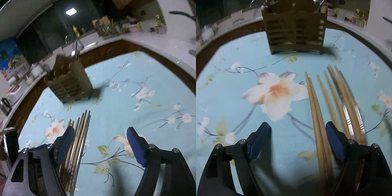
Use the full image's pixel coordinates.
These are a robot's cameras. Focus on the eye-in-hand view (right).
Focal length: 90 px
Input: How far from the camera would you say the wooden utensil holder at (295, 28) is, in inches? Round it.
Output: 7 inches.
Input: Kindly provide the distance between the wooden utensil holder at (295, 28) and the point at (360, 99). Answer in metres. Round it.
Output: 0.21 metres.
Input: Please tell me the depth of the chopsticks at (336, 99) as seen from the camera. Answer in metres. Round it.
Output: 0.14 metres.
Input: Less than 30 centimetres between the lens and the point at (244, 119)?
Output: Yes.
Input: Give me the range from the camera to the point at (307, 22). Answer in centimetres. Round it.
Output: 16 centimetres.
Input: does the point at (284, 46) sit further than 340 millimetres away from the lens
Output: No.
